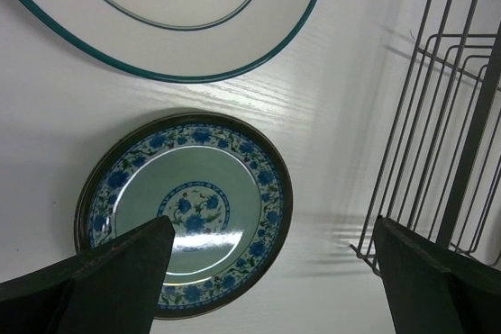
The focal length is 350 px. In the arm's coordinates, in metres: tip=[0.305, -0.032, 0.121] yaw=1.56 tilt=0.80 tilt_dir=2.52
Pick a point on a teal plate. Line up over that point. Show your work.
Teal plate: at (204, 170)
Going straight down, the gripper lands at: (192, 174)
Error right in the image: about 0.009 m
Error up in the image: about 0.001 m
Image right, in the arm's axes = (cos(yaw), sin(yaw)) = (cos(1.56), sin(1.56)) = (0.011, 1.000)
Image up, in the arm's axes = (-sin(yaw), cos(yaw)) = (-1.000, 0.011)
Move = error right * image right + error up * image up = 0.009 * (0.011, 1.000) + 0.001 * (-1.000, 0.011) = (-0.001, 0.009) m
Goal = tip + move = (0.305, -0.032) + (-0.001, 0.009) = (0.304, -0.023) m
Distance to move = sqrt((-0.001)^2 + 0.009^2) = 0.009 m
Lined up already (within 0.02 m)? 0.009 < 0.02, so yes
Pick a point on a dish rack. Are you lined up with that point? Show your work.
Dish rack: at (478, 123)
Going straight down, the gripper lands at: (192, 174)
Error right in the image: about 0.158 m
Error up in the image: about 0.035 m
Image right, in the arm's axes = (cos(yaw), sin(yaw)) = (cos(1.56), sin(1.56)) = (0.011, 1.000)
Image up, in the arm's axes = (-sin(yaw), cos(yaw)) = (-1.000, 0.011)
Move = error right * image right + error up * image up = 0.158 * (0.011, 1.000) + 0.035 * (-1.000, 0.011) = (-0.033, 0.158) m
Goal = tip + move = (0.305, -0.032) + (-0.033, 0.158) = (0.272, 0.126) m
Distance to move = sqrt((-0.033)^2 + 0.158^2) = 0.161 m
Lined up (within 0.02 m)? 0.161 >= 0.02, so no
